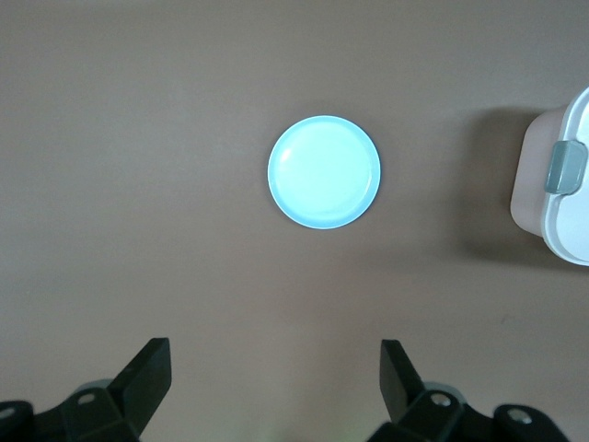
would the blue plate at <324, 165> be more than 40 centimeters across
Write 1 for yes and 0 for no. 0
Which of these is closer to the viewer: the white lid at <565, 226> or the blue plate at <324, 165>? The white lid
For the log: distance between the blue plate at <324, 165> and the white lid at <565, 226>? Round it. Approximately 35 centimeters
